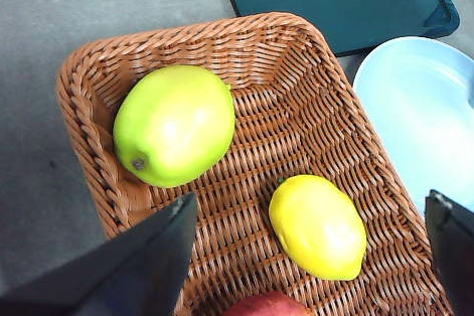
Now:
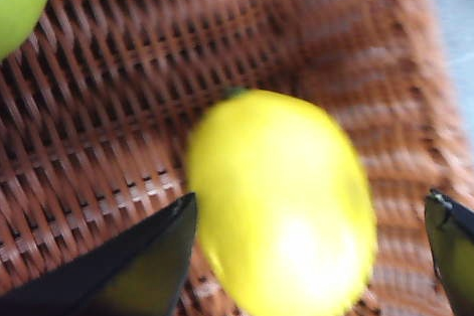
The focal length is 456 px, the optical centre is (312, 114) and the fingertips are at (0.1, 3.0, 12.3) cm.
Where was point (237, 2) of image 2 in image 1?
[291, 148]
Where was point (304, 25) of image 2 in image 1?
[322, 152]
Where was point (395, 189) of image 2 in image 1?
[381, 224]
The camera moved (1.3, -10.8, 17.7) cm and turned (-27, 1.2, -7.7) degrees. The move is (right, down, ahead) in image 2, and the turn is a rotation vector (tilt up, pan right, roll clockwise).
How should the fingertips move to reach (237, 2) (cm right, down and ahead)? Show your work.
Match in image 1: (291, 148)
Lens distortion: small
With the camera's turn undone = (291, 148) rotated by (27, -1.2, 7.7) degrees = (290, -81)
Disparity in y = -81 - 2 = -83 px
Pixels from centre = -81 - 114 = -195 px
Depth = (focal length × move down - pixels from centre × move ahead) / disparity = (456 × (-10.8) - (-195) × 17.7) / (-83) = (-4924.8 - (-3451.5)) / (-83) = -1473.3 / (-83) = 17.8 cm
Right of the camera = (x - centre x) × depth / focal length = (237 - 312) × 17.8 / 456 = -2.9 cm
Down from the camera = (y - centre y) × depth / focal length = (2 - 114) × 17.8 / 456 = -4.4 cm
Offset = (right, down, depth) - fingertips = (-2.9, -4.4, 17.8) - (0.1, 3.0, 12.3) = (-3.0, -7.4, 5.5) cm
Between the fingers? no
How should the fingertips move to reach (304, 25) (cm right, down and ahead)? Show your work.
Match in image 1: (322, 152)
Lens distortion: small
With the camera's turn undone = (322, 152) rotated by (27, -1.2, 7.7) degrees = (323, -71)
Disparity in y = -71 - 25 = -96 px
Pixels from centre = -71 - 114 = -185 px
Depth = (focal length × move down - pixels from centre × move ahead) / disparity = (456 × (-10.8) - (-185) × 17.7) / (-96) = (-4924.8 - (-3274.5)) / (-96) = -1650.3 / (-96) = 17.2 cm
Right of the camera = (x - centre x) × depth / focal length = (304 - 312) × 17.2 / 456 = -0.3 cm
Down from the camera = (y - centre y) × depth / focal length = (25 - 114) × 17.2 / 456 = -3.4 cm
Offset = (right, down, depth) - fingertips = (-0.3, -3.4, 17.2) - (0.1, 3.0, 12.3) = (-0.4, -6.4, 4.9) cm
Between the fingers? no
